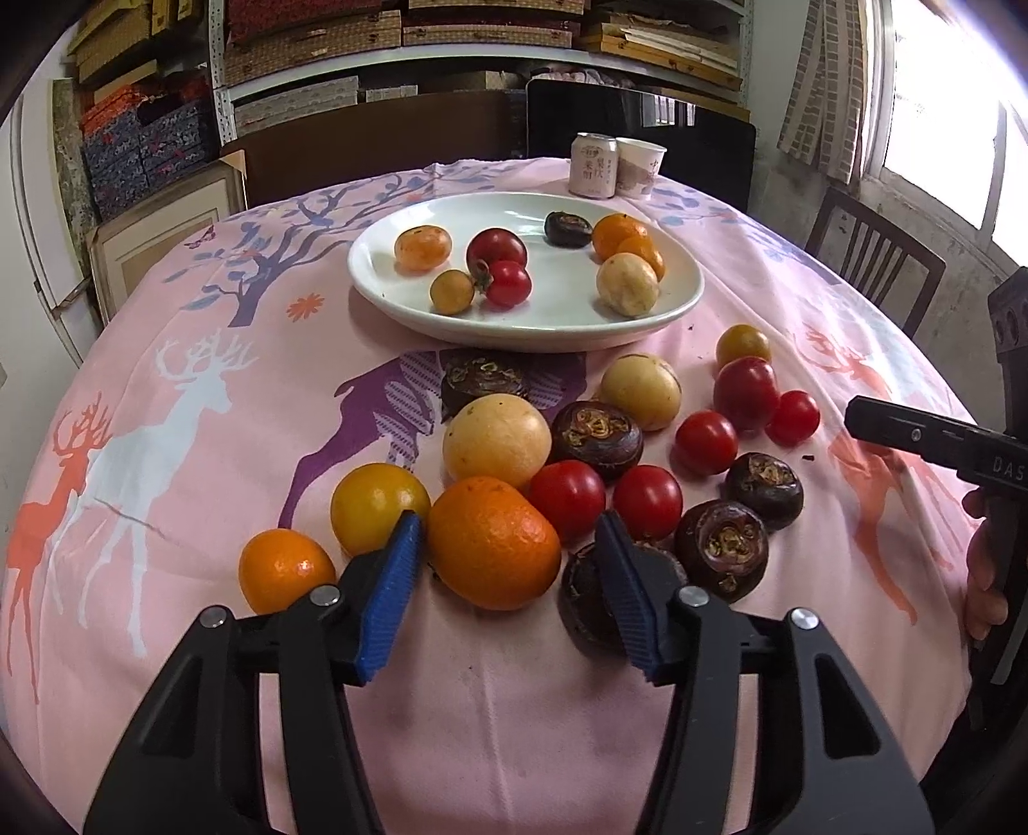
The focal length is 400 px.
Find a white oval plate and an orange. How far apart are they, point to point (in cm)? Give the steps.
White oval plate: at (562, 314), depth ≈ 24.5 cm
Orange: at (494, 549), depth ≈ 10.8 cm
Difference in the image plane ≈ 11.2 cm
Depth difference = 24.5 - 10.8 = 13.7 cm
Straight-line distance = √(difference in the image plane² + depth difference²) = √(11.2² + 13.7²) = 17.7 cm
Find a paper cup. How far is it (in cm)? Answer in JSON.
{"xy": [640, 158], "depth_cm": 42.7}
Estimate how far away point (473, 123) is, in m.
0.95
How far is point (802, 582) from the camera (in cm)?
12.7
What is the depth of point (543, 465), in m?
0.15
